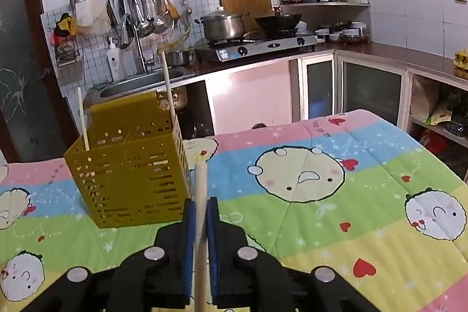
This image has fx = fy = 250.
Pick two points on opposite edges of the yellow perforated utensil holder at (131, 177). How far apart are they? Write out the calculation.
Physical span ≈ 18.3 cm
Edge pixels: (112, 100), (140, 224)
Span in pixels = √((140 - 112)² + (224 - 100)²) = 127 px
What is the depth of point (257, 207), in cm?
32.4
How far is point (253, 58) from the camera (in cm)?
127.7
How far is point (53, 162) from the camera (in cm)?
56.5
